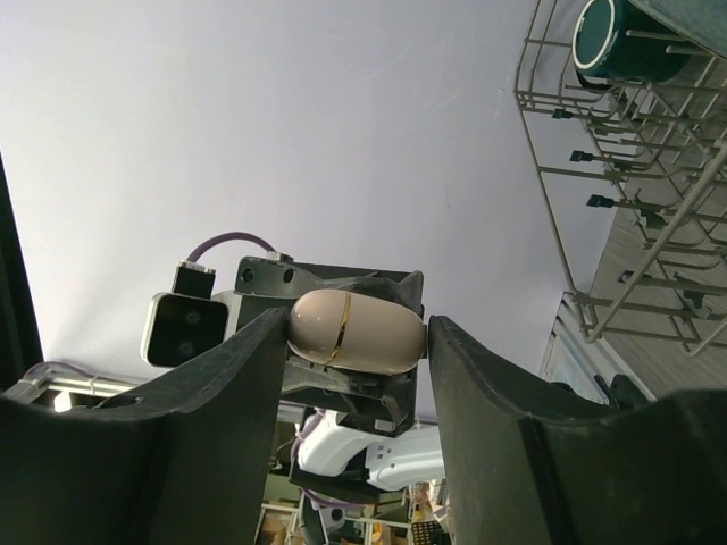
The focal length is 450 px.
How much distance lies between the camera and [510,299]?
73.6cm

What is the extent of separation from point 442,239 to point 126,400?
0.66 m

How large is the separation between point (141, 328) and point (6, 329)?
242.6 cm

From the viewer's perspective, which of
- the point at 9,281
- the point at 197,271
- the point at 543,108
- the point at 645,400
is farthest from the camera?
the point at 9,281

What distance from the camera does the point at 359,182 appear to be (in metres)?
0.68

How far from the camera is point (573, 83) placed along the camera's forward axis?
1.956 feet

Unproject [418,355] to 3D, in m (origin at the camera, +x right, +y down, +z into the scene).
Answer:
(0.017, 0.027, 0.141)

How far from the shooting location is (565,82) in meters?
0.60

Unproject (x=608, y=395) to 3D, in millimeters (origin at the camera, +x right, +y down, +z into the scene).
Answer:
(298, 152, 540)

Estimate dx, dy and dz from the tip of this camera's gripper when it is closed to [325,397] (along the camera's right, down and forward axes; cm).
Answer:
(-1.7, 4.3, 6.8)

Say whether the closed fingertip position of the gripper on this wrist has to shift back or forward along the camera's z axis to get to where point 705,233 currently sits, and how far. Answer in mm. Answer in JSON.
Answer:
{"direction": "forward", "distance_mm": 234}

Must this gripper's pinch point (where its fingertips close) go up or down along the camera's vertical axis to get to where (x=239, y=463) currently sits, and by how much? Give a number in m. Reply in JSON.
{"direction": "down", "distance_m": 0.020}

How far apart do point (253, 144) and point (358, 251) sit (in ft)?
0.75

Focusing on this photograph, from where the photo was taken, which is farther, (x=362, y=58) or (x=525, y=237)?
(x=525, y=237)

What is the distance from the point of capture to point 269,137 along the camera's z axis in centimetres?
66.2

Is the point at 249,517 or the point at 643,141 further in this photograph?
the point at 643,141

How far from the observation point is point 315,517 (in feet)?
2.29

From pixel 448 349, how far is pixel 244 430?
5.1cm

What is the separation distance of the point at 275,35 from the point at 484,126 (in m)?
0.32

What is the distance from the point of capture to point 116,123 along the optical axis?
66.8cm

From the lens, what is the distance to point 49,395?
838mm

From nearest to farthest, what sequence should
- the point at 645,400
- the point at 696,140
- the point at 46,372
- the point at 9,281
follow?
the point at 696,140
the point at 645,400
the point at 46,372
the point at 9,281

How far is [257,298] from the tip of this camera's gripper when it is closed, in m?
0.10

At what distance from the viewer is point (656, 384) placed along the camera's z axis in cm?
46.9

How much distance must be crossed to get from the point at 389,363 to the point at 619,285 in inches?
21.04

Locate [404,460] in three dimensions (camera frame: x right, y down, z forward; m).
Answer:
(0.045, 0.214, 0.503)
